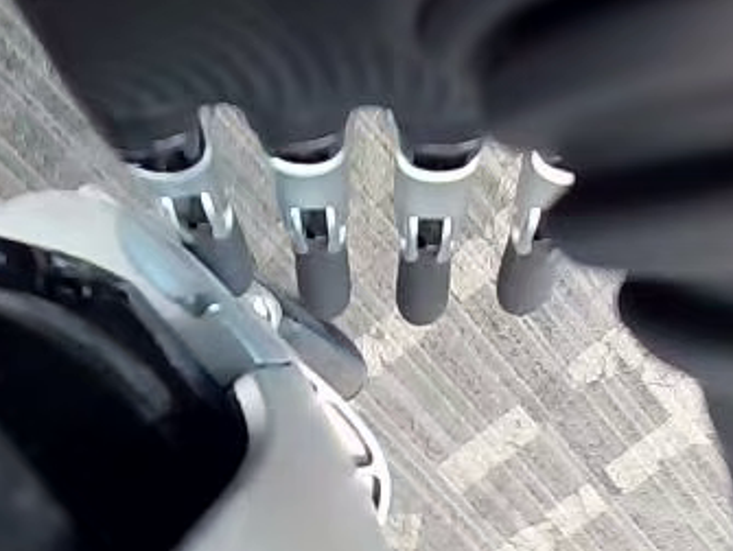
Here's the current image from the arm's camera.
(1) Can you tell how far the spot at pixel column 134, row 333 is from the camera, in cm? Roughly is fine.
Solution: 14 cm
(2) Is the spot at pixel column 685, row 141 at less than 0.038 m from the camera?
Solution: no
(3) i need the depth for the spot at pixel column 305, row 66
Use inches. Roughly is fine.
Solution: 4 in
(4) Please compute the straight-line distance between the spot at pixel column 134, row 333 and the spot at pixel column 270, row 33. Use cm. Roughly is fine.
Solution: 7 cm
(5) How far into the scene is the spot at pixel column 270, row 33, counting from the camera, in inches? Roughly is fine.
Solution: 3 in
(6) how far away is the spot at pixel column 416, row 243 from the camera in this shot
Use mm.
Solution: 202 mm
